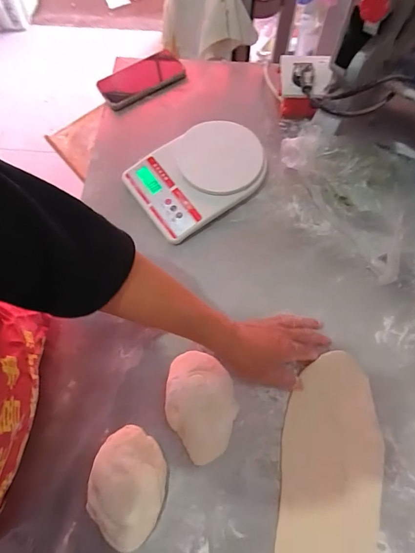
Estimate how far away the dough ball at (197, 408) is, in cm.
45.2
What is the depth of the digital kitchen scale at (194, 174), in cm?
56.9
